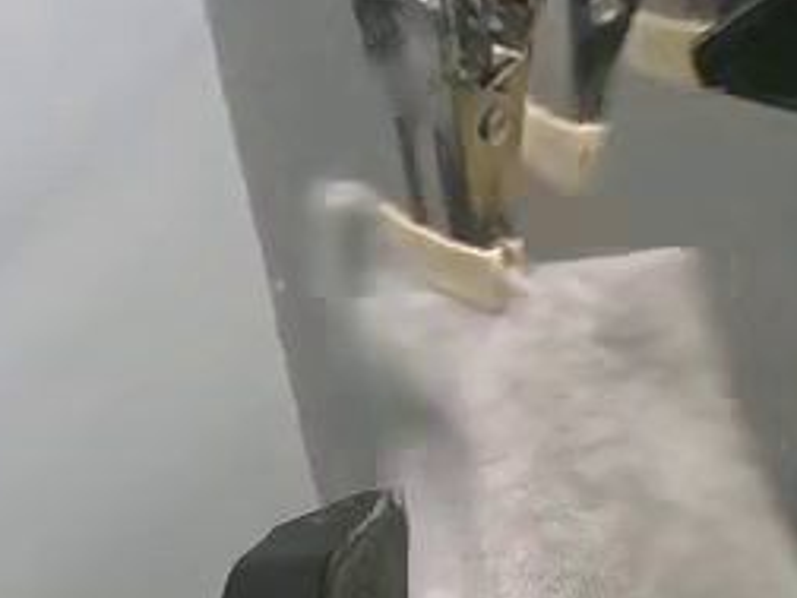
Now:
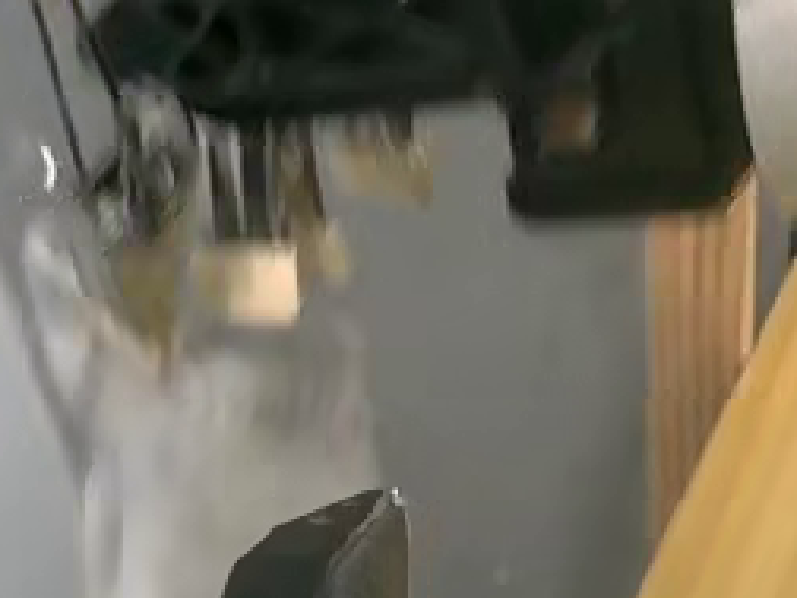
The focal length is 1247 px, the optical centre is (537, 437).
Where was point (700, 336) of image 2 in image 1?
out of view
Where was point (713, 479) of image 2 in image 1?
out of view
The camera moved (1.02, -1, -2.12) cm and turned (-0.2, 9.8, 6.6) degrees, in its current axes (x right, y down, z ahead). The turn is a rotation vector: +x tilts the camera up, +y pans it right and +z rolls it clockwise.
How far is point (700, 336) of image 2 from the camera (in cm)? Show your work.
Same point in image 1: out of view, so can't triangulate
Depth by eye ≈ 50.2 cm
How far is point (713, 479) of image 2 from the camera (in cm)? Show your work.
Same point in image 1: out of view, so can't triangulate
Depth by eye ≈ 43.7 cm
